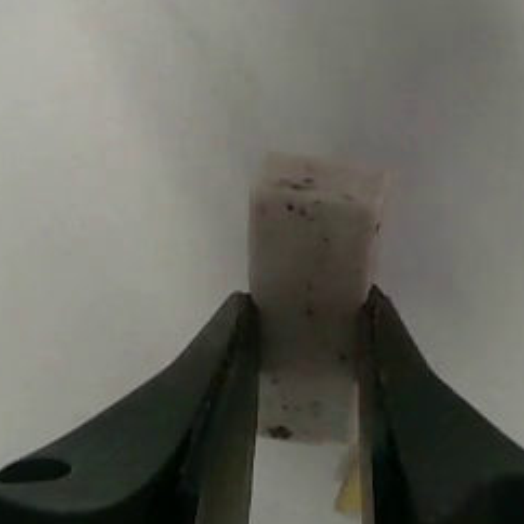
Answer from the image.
Q1. What would you say the width of the small white block eraser at 317,208 is (metres)? A rough figure will do.
A1. 0.02

